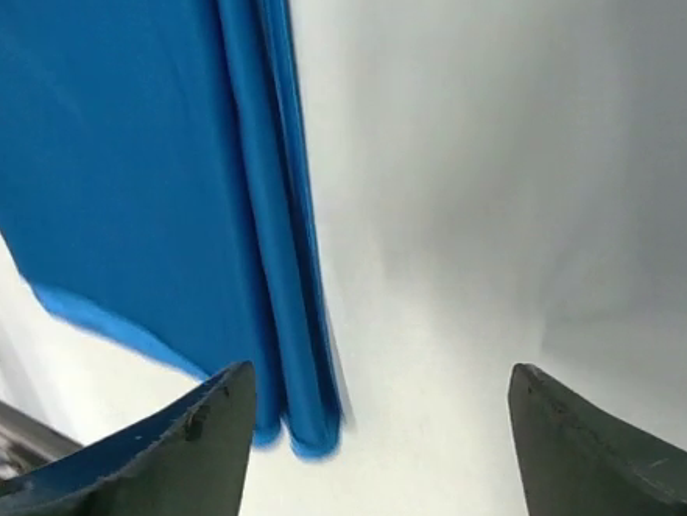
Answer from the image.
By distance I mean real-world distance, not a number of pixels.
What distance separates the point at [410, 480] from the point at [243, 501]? Approximately 0.137 metres.
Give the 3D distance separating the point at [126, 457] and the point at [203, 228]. Looks like 0.144 metres.
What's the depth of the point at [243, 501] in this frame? 0.312 metres or so.
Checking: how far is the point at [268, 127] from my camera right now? 0.182 metres.
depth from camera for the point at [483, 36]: I'd say 0.129 metres.
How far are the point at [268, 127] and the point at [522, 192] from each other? I'd say 0.080 metres.
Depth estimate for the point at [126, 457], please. Somewhere near 0.088 metres.
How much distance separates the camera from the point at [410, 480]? Depth: 0.209 metres.
